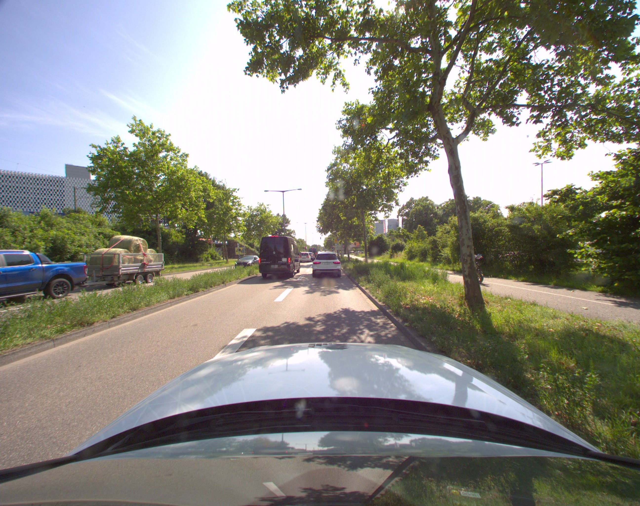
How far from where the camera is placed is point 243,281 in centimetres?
1329

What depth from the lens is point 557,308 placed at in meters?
5.81

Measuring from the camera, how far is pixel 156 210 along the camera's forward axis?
793 inches

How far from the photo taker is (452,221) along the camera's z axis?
17.4 metres

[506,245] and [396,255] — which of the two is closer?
[506,245]

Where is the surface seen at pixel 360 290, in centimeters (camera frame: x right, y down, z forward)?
(145, 155, 957)

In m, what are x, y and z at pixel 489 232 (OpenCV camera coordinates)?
(10.17, -1.16, 14.75)

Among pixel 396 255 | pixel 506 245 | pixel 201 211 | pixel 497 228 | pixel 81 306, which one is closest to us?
pixel 81 306

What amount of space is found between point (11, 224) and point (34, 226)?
1446 millimetres

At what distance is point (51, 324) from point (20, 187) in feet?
384

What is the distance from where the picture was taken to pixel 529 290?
8638 mm

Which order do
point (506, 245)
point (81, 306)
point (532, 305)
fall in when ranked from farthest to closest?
point (506, 245) → point (532, 305) → point (81, 306)

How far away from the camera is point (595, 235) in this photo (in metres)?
7.93

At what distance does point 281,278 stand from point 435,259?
54.6ft

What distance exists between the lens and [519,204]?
1301 centimetres

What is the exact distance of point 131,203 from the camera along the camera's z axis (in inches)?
727

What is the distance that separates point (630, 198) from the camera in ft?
23.1

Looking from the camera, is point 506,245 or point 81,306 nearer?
point 81,306

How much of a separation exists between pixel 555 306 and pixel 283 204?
30.4 meters

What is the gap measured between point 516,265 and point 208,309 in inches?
635

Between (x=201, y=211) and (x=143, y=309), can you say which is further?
(x=201, y=211)

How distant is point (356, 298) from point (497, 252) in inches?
446

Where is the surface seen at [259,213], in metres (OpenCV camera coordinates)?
(-14.31, -8.33, 52.68)
